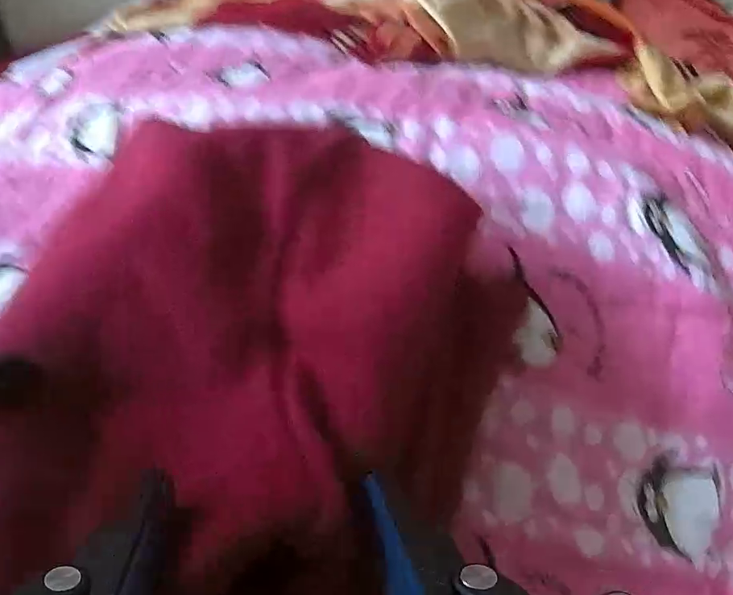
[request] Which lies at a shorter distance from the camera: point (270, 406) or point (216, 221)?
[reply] point (270, 406)
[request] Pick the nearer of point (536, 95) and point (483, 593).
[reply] point (483, 593)
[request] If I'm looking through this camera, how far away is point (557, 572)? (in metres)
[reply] 0.155
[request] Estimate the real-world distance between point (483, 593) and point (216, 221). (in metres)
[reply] 0.140
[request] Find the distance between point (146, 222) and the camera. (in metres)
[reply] 0.158
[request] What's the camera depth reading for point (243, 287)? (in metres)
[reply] 0.157
